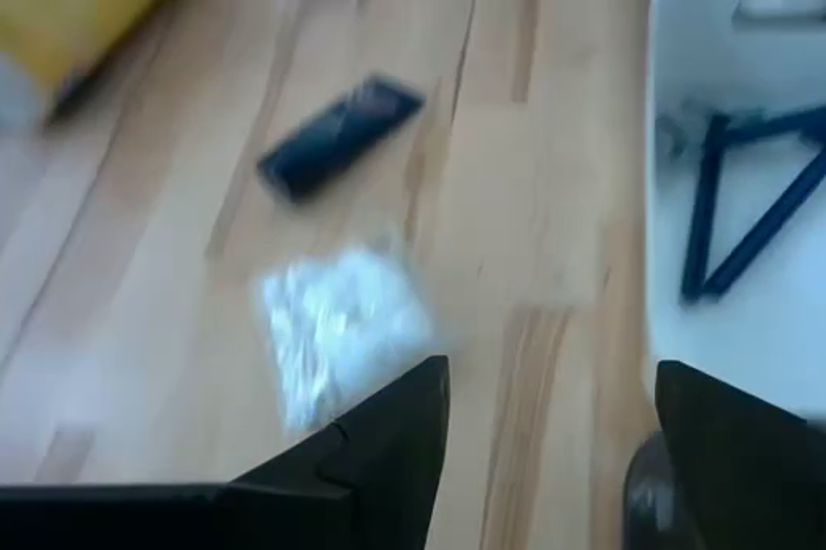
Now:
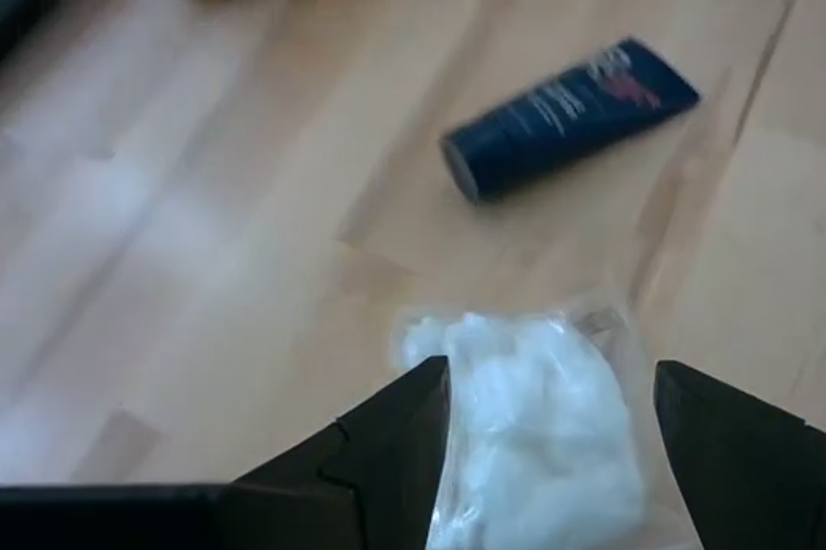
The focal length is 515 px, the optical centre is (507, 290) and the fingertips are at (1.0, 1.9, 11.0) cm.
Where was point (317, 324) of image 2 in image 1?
[202, 311]
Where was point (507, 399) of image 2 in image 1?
[330, 299]
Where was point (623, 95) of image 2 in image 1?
[372, 111]
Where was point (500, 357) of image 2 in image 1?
[324, 280]
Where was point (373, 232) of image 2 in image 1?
[228, 241]
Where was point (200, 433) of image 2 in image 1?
[129, 418]
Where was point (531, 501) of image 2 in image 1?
[355, 345]
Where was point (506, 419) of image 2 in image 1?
[331, 309]
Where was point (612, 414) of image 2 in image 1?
[393, 286]
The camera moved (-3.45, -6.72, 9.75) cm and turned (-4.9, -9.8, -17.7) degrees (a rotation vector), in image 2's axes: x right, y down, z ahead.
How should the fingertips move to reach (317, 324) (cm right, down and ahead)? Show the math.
Match in image 1: (202, 311)
Lens distortion: small
Corrected for the turn = (202, 311) rotated by (4.9, 9.8, 17.7) degrees = (322, 193)
Disparity in y = 193 - 324 = -131 px
Pixels from centre = 193 - 290 = -97 px
Depth = (focal length * move down - pixels from centre * move ahead) / disparity = (515 * (-6.72) - (-97) * 9.75) / (-131) = (-3460.8 - (-945.75)) / (-131) = -2515.05 / (-131) = 19.2 cm
Right of the camera = (x - centre x) * depth / focal length = (317 - 507) * 19.2 / 515 = -7.1 cm
Down from the camera = (y - centre y) * depth / focal length = (324 - 290) * 19.2 / 515 = 1.3 cm
Offset = (right, down, depth) - fingertips = (-7.1, 1.3, 19.2) - (1.0, 1.9, 11.0) = (-8.1, -0.6, 8.2) cm
Between the fingers? no
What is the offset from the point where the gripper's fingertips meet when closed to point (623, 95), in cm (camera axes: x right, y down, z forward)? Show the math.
Match in image 1: (372, 111)
Lens distortion: small
Corrected for the turn = (372, 111) rotated by (4.9, 9.8, 17.7) degrees = (526, 45)
Disparity in x = 526 - 623 = -97 px
Pixels from centre = 526 - 507 = 19 px
Depth = (focal length * move right - pixels from centre * move ahead) / disparity = (515 * (-3.45) - 19 * 9.75) / (-97) = (-1776.75 - 185.25) / (-97) = -1962 / (-97) = 20.2 cm
Right of the camera = (x - centre x) * depth / focal length = (623 - 507) * 20.2 / 515 = 4.5 cm
Down from the camera = (y - centre y) * depth / focal length = (95 - 290) * 20.2 / 515 = -7.6 cm
Offset = (right, down, depth) - fingertips = (4.5, -7.6, 20.2) - (1.0, 1.9, 11.0) = (3.5, -9.5, 9.2) cm
Between the fingers? no
